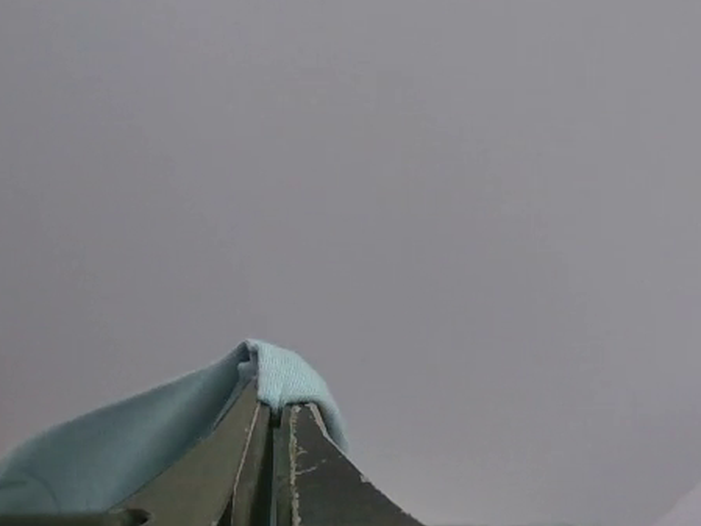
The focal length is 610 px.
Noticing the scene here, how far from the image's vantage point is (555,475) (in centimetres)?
89.2

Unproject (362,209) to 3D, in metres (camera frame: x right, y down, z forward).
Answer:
(0.012, -0.053, 0.626)

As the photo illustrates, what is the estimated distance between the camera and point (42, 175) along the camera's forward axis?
547 millimetres

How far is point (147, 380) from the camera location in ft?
2.211

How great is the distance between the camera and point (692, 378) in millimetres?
842

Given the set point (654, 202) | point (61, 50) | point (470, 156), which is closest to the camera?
point (61, 50)

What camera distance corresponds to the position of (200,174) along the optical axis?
0.575 m

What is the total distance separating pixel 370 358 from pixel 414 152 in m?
0.251

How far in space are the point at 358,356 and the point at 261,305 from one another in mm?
138

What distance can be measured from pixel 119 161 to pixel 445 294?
1.228ft

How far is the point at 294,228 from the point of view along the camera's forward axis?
622 millimetres

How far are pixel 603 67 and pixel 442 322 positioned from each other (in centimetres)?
30.9

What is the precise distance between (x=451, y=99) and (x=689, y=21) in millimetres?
231

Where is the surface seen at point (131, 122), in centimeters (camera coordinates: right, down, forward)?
(-19.7, -12.6, 54.1)

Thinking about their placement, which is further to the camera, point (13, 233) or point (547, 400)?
point (547, 400)

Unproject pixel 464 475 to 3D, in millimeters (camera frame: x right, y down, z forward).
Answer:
(160, 300, 854)

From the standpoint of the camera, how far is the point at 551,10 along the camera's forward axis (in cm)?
56.6

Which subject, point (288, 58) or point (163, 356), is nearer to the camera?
point (288, 58)

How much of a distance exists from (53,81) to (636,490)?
3.169 ft

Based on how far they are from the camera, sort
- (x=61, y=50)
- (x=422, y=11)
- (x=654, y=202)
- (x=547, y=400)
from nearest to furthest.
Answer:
(x=61, y=50) → (x=422, y=11) → (x=654, y=202) → (x=547, y=400)

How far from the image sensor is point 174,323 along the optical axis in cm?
64.7

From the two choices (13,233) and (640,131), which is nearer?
(13,233)

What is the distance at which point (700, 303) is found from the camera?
77.7 cm
